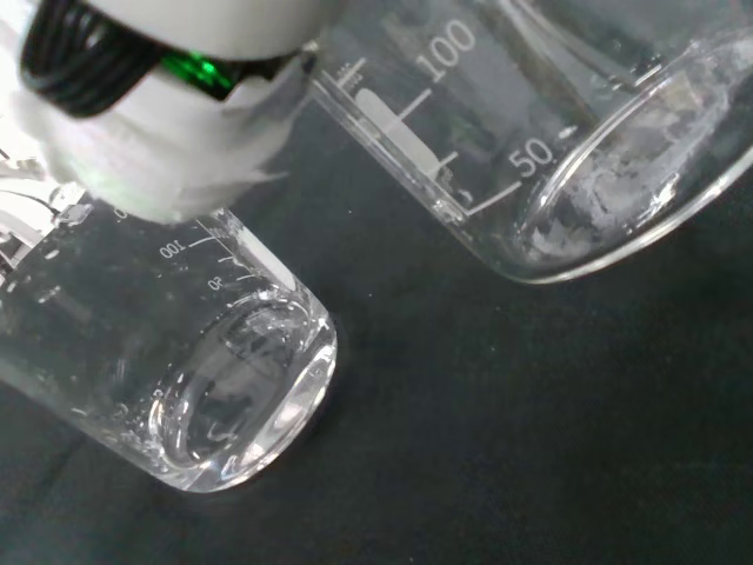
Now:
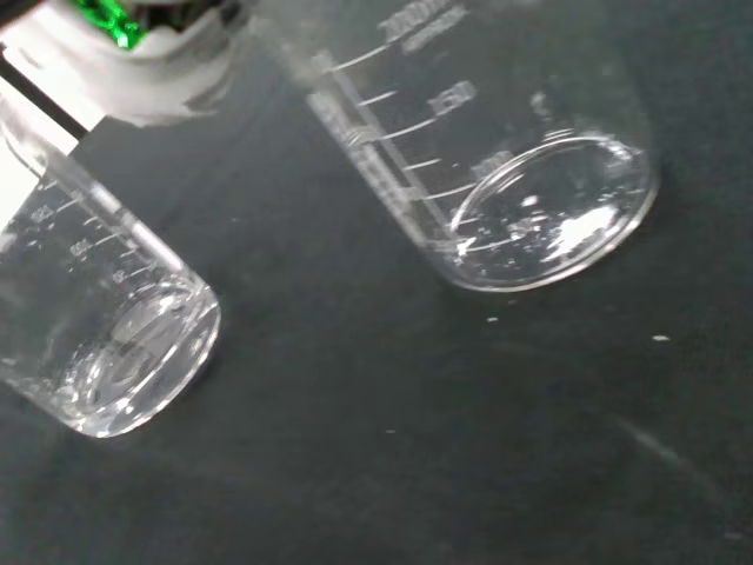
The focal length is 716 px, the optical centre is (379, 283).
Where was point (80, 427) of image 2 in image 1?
[171, 482]
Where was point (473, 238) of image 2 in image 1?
moved
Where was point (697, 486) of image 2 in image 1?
out of view
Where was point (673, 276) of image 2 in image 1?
out of view
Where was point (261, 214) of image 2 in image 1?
[384, 209]
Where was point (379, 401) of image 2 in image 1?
[583, 528]
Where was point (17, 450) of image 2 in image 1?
[97, 485]
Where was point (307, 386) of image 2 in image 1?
[467, 476]
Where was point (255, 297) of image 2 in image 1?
[383, 324]
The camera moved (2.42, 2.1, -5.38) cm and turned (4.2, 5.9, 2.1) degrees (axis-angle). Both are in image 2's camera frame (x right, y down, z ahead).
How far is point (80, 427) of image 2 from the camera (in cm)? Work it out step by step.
Same point in image 1: (171, 482)
Lens distortion: small
With the camera's turn undone = (171, 482) rotated by (-4.2, -5.9, -2.1) degrees = (91, 558)
Disparity in y = 558 - 427 = 131 px
Pixels from centre = 558 - 283 = 275 px
Depth = (focal length * move down - pixels from centre * move ahead) / disparity = (716 * 2.1 - 275 * (-5.38)) / 131 = (1503.6 - (-1479.5)) / 131 = 2983.1 / 131 = 22.8 cm
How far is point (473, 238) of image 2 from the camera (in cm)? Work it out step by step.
Same point in image 1: it moved, so can't triangulate
Depth ~ 18.5 cm
